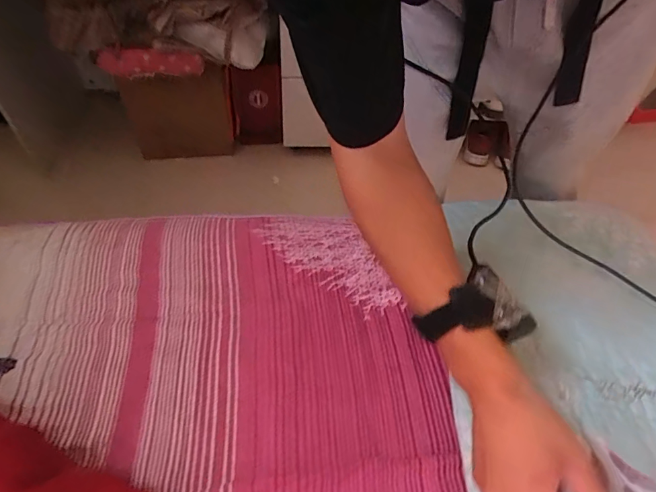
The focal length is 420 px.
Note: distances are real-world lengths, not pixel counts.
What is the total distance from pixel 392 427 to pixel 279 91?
1.143 meters

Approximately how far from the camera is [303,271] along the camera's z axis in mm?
546

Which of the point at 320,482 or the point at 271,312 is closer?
the point at 320,482

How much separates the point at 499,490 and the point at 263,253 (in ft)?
1.214

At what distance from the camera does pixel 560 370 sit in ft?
1.318

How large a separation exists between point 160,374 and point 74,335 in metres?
0.113

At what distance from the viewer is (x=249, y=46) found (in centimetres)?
105.4

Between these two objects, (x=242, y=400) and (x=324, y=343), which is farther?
(x=324, y=343)

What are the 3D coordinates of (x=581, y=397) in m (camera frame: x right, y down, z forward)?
(0.233, 0.139, 0.388)

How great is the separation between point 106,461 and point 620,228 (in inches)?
26.64

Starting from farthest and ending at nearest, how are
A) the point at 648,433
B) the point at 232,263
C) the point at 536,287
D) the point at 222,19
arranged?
the point at 222,19, the point at 232,263, the point at 536,287, the point at 648,433

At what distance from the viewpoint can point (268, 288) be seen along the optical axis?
530 mm

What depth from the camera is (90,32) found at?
2.947ft

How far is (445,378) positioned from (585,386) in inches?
5.23

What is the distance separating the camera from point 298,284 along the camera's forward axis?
0.535m

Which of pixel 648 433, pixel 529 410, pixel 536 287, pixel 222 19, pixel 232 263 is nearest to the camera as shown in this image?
pixel 529 410

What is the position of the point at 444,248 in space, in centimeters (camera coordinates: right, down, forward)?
(9.7, 0.2, 35.0)

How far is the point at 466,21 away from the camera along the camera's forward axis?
0.482 m

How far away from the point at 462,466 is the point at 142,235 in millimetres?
473

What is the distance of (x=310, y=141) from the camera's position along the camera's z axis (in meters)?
1.442

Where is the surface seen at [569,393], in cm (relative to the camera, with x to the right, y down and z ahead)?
(22.0, 13.4, 38.4)

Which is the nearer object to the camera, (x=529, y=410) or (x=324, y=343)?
(x=529, y=410)

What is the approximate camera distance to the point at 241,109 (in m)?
1.277
